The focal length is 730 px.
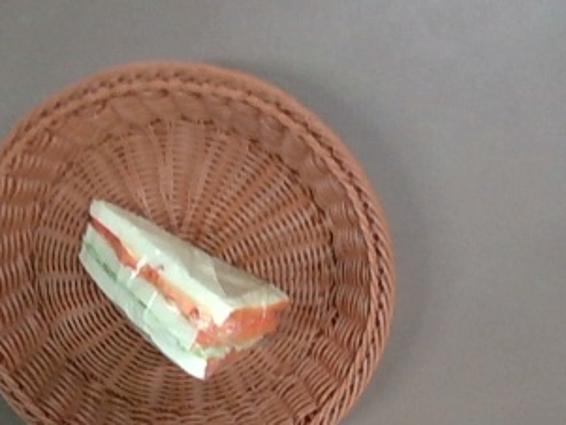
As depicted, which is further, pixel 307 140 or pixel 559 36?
pixel 559 36

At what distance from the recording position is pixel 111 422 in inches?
20.73

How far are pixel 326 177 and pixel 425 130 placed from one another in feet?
0.29

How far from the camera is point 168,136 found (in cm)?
51.3

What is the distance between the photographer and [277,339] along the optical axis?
53.4 centimetres

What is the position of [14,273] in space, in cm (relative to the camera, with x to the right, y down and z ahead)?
(-19.2, 4.4, 51.4)

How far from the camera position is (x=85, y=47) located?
0.52 meters

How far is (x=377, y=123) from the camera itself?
52.6 centimetres

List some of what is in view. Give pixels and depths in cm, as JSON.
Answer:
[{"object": "basket", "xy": [40, 358], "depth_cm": 52.4}, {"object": "sandwich", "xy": [179, 292], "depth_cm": 46.4}]

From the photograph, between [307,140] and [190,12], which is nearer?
[307,140]

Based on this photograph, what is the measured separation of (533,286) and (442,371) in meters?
0.09

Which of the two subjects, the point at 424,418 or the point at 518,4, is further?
the point at 424,418

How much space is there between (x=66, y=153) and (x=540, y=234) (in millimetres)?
342

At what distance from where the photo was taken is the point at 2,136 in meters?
0.53

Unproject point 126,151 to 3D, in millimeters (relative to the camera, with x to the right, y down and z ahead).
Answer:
(-110, -42, 515)

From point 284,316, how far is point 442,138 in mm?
171

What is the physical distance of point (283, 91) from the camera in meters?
0.52

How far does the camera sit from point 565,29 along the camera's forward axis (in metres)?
0.52
